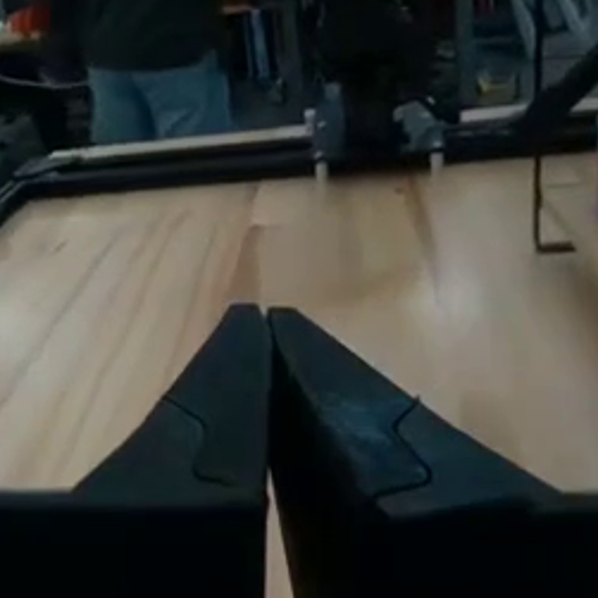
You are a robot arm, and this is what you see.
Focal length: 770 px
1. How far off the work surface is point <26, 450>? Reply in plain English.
Relative to the work surface, the height of point <26, 450> is 0.0 centimeters.
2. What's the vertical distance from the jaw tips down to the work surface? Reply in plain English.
To bring its tips level with the work surface, the hand must descend 18.5 centimeters.
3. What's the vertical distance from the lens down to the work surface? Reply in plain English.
The lens's height over the work surface is 24.2 centimeters.
